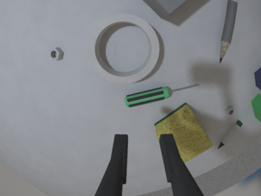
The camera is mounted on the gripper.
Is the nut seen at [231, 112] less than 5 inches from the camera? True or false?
false

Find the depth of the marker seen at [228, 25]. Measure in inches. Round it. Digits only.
6

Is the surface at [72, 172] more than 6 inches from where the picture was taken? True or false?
true

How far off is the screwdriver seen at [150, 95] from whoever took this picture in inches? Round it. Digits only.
8

